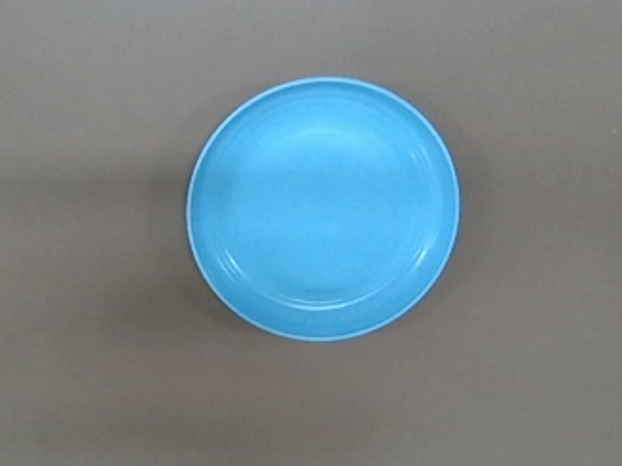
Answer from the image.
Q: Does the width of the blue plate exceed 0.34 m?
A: no
